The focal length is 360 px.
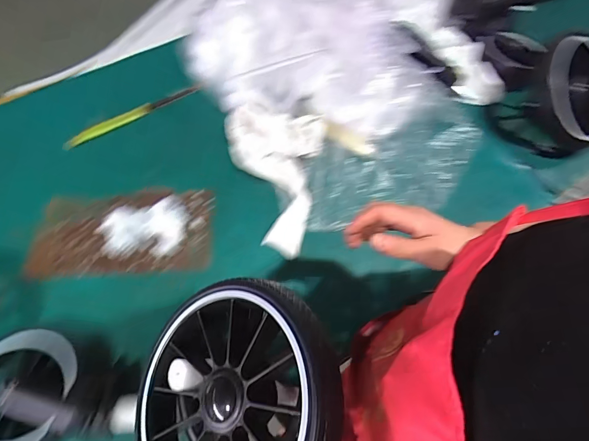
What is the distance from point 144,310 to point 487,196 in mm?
636

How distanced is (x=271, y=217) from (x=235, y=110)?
0.752 feet

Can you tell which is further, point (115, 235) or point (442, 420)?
point (115, 235)

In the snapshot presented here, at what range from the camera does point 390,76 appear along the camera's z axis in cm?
65.4

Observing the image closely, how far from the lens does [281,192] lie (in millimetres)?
663

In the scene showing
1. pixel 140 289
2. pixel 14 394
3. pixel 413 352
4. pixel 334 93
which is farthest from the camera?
pixel 334 93

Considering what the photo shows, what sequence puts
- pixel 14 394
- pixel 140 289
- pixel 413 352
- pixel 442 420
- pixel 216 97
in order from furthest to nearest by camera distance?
pixel 216 97
pixel 140 289
pixel 14 394
pixel 413 352
pixel 442 420

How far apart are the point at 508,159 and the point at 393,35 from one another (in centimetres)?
33.2

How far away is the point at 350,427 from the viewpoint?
1.508 ft

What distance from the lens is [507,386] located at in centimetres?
21.7

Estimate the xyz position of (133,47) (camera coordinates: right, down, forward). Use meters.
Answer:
(-0.709, -0.763, 1.598)

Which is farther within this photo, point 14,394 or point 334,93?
point 334,93

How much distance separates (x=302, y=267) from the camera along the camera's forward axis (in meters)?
0.614

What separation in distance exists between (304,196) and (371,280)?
0.191 m

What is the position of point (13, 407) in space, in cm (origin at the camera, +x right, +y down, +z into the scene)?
(-35.9, 23.9, 46.3)

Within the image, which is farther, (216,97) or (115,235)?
(216,97)

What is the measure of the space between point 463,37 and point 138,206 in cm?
77.0

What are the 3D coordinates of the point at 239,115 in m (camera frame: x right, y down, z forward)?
(-0.108, -0.204, 0.704)

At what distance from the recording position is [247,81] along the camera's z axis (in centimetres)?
66.2

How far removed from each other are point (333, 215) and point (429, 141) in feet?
0.817

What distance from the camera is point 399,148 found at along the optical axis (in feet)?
2.303

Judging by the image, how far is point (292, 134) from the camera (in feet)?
2.243

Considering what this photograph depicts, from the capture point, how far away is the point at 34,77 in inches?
52.10
